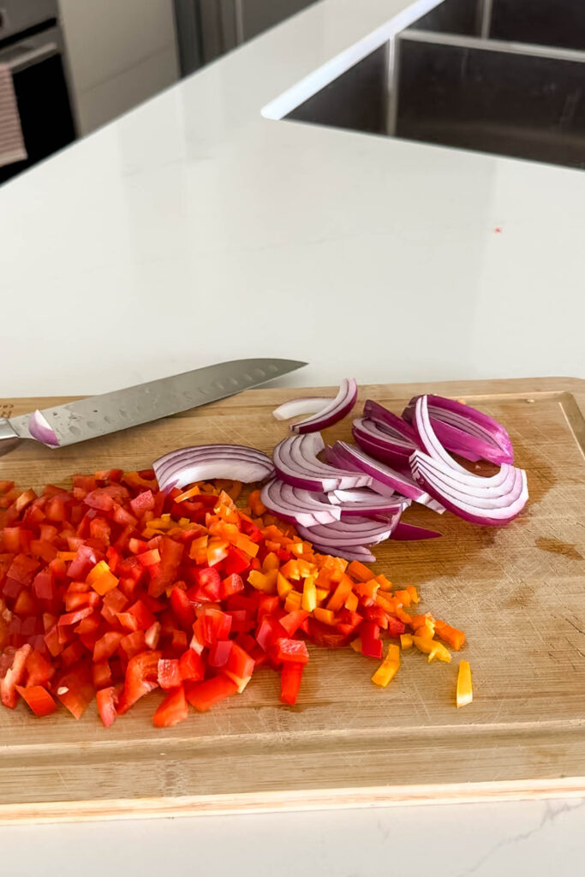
The sliced red onion located at (x=211, y=465) length in meters? 0.068 metres
i need the depth for the sliced red onion located at (x=211, y=465)
Use meters. 0.787 metres
